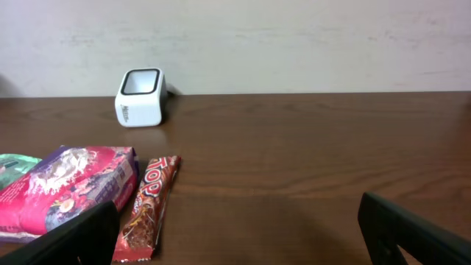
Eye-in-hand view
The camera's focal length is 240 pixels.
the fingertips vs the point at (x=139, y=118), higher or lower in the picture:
lower
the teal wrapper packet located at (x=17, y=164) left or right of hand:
left
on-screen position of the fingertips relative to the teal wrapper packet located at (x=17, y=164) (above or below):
below
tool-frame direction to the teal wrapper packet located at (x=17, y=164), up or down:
down
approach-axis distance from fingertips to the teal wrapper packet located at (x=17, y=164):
8.2 inches
